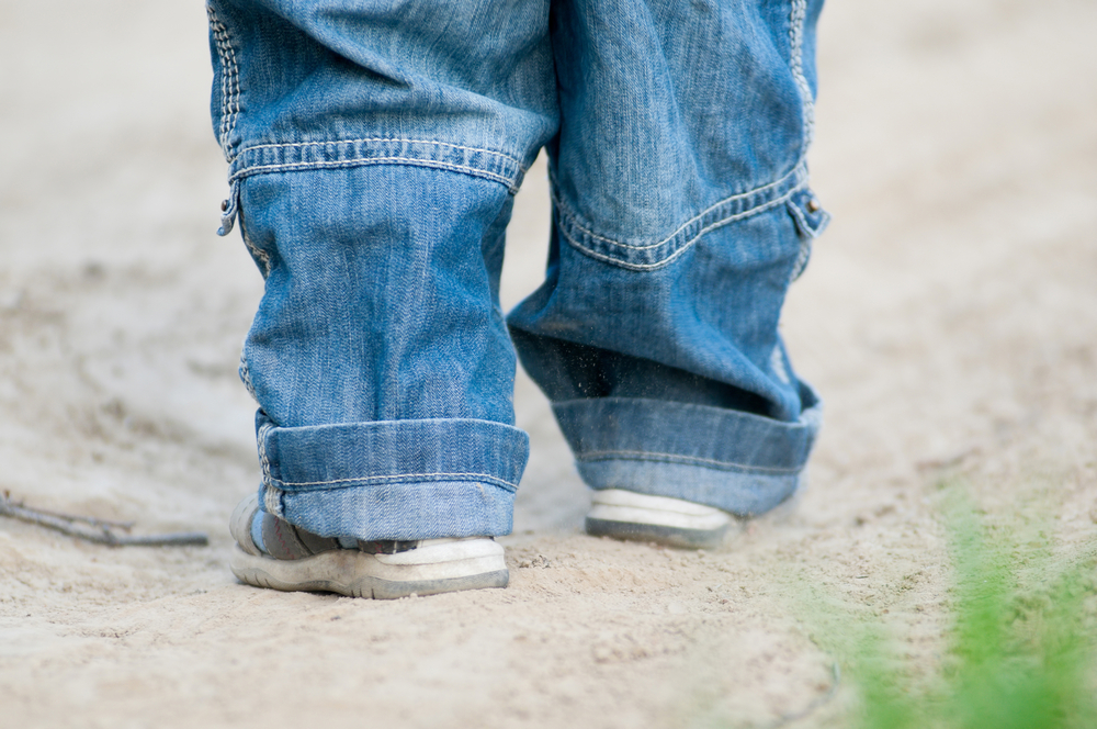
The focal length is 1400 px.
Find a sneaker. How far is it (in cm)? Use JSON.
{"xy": [357, 560], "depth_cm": 63.3}
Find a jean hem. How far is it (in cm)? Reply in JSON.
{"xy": [687, 459], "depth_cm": 75.9}
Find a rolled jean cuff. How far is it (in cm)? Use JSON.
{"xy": [394, 477], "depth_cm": 61.6}
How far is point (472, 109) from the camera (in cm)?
62.8
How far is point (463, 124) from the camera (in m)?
0.628
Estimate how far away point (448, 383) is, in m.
0.627
